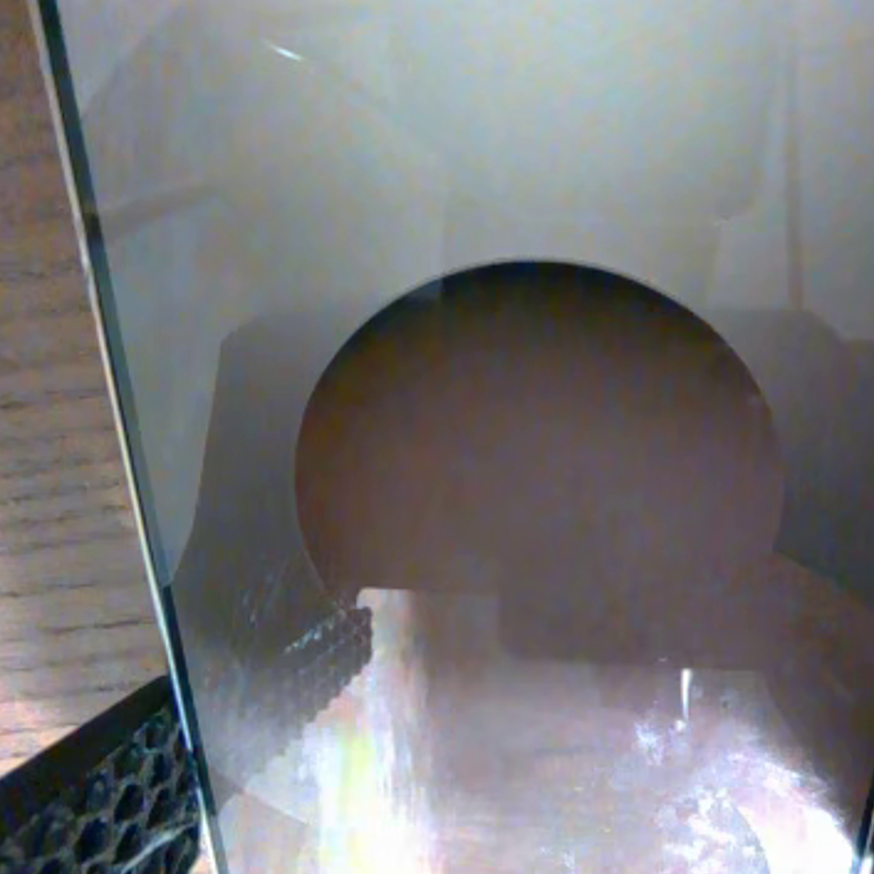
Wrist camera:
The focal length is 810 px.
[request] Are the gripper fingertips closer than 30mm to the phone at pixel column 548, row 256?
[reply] no
